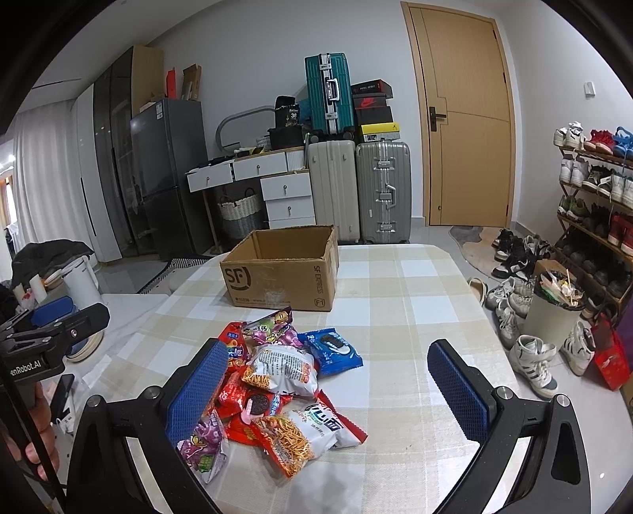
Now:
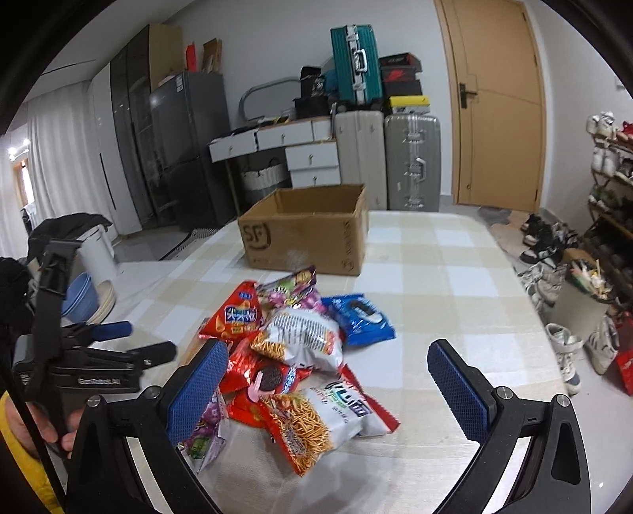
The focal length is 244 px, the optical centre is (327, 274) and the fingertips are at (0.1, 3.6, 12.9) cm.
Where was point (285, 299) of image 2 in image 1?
[267, 336]
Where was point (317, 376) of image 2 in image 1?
[298, 401]
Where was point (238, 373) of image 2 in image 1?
[232, 401]
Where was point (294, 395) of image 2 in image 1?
[280, 417]
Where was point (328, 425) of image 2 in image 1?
[309, 438]
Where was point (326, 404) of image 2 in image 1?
[306, 422]
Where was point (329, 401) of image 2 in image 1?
[308, 419]
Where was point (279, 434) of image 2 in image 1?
[270, 448]
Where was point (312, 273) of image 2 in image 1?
[289, 313]
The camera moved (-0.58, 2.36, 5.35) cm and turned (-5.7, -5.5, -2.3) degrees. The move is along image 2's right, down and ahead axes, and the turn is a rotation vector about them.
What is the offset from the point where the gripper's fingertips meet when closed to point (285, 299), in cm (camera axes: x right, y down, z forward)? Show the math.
Match in image 1: (267, 336)
Lens distortion: small
With the camera's turn undone = (267, 336) rotated by (5.7, 5.5, 2.3) degrees = (290, 308)
Disparity in y = 308 − 299 = 9 px, too small to triangulate
Depth ≈ 32.6 cm
Right of the camera = (x − centre x) × depth / focal length = (285 − 327) × 32.6 / 244 = -5.6 cm
Down from the camera = (y − centre y) × depth / focal length = (299 − 274) × 32.6 / 244 = 3.3 cm
From the fingertips = (right, down, depth) − fingertips = (-5.6, 3.3, 32.6) − (0.1, 3.6, 12.9) = (-5.7, -0.3, 19.7) cm
Would closing now pinch that exact spot? no
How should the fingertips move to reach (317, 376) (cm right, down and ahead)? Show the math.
Match in image 1: (298, 401)
Lens distortion: too large to triangulate
Depth ≈ 26.7 cm
Right of the camera ≈ -1.2 cm
Down from the camera ≈ 12.0 cm
From the fingertips = (right, down, depth) − fingertips = (-1.2, 12.0, 26.7) − (0.1, 3.6, 12.9) = (-1.3, 8.4, 13.8) cm
Would closing now pinch that exact spot? no
